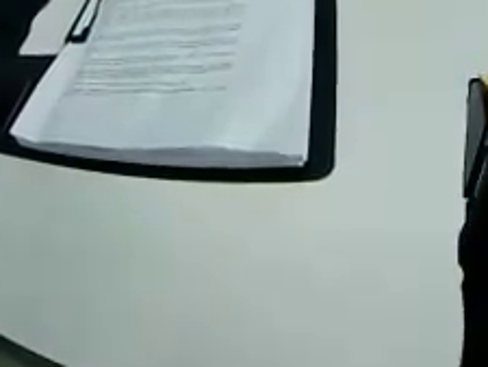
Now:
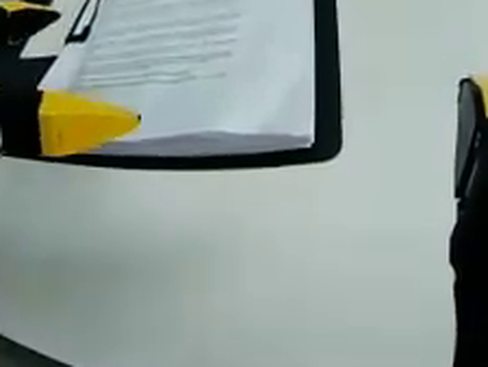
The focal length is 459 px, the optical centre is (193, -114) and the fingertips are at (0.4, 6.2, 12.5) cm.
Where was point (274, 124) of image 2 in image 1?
[270, 141]
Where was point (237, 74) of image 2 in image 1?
[236, 87]
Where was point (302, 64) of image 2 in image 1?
[300, 79]
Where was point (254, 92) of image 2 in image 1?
[252, 106]
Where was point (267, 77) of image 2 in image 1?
[266, 91]
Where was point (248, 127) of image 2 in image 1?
[244, 142]
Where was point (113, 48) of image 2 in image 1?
[112, 53]
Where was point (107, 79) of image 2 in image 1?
[105, 84]
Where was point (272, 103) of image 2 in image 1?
[269, 118]
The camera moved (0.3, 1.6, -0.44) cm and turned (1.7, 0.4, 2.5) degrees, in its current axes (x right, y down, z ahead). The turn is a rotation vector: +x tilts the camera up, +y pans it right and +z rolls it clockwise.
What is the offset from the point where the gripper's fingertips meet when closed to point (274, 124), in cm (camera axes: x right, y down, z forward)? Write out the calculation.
Same point in image 1: (270, 141)
Lens distortion: too large to triangulate
Estimated depth ~ 22.9 cm
Right of the camera ~ 4.5 cm
Down from the camera ~ 13.3 cm
From the fingertips = (right, down, depth) - fingertips = (4.5, 13.3, 22.9) - (0.4, 6.2, 12.5) = (4.1, 7.1, 10.4) cm
Would the fingertips close on that exact spot? no
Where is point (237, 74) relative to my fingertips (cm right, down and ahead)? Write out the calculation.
Same point in image 1: (236, 87)
Lens distortion: too large to triangulate
Estimated depth ~ 27.4 cm
Right of the camera ~ 2.8 cm
Down from the camera ~ 12.0 cm
From the fingertips = (right, down, depth) - fingertips = (2.8, 12.0, 27.4) - (0.4, 6.2, 12.5) = (2.4, 5.8, 14.9) cm
Would the fingertips close on that exact spot? no
